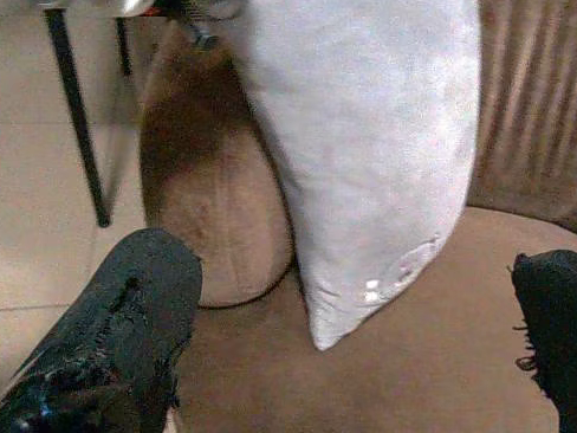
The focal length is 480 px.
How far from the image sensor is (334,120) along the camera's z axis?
0.398 metres

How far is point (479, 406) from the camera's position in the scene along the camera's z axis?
1.553ft

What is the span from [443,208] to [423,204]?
0.121 ft

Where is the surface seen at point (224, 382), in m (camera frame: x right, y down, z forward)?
(-0.065, 0.169, 0.493)

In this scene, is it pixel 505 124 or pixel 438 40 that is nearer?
pixel 438 40

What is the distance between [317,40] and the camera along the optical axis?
0.365 meters

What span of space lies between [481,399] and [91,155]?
2.906 feet

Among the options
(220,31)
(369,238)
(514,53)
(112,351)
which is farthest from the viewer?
(514,53)

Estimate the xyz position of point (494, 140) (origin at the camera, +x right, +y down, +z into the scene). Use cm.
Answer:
(27.8, -10.3, 63.1)

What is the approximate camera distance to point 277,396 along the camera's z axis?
0.478m

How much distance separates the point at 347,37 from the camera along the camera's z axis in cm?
36.9

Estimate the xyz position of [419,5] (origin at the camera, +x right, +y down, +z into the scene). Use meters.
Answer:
(0.106, -0.171, 0.386)

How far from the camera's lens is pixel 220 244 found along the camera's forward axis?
0.466 meters

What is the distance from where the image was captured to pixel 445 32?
40.9cm

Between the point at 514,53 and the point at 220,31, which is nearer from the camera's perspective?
the point at 220,31

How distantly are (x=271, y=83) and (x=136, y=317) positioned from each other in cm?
33.5

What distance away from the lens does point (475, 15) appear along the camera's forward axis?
453 mm

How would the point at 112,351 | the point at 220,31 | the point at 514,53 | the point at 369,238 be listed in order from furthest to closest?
the point at 514,53 → the point at 369,238 → the point at 220,31 → the point at 112,351

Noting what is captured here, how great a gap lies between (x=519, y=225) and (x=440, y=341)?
0.890 feet

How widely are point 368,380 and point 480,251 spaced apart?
264 mm

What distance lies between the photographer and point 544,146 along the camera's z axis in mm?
629

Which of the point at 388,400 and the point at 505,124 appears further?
the point at 505,124

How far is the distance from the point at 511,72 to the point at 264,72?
37.2cm
